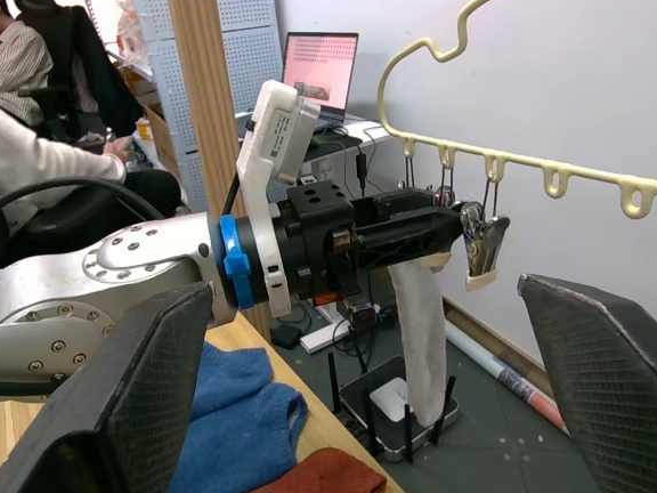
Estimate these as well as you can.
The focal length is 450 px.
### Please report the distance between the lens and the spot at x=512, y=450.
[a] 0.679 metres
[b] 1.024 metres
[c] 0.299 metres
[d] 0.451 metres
b

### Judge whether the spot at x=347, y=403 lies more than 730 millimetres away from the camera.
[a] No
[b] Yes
b

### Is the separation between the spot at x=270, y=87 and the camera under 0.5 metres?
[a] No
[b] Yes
b

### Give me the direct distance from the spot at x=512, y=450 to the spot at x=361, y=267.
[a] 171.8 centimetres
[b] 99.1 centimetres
b

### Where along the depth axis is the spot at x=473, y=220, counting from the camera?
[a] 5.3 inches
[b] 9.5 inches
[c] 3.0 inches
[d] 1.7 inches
b

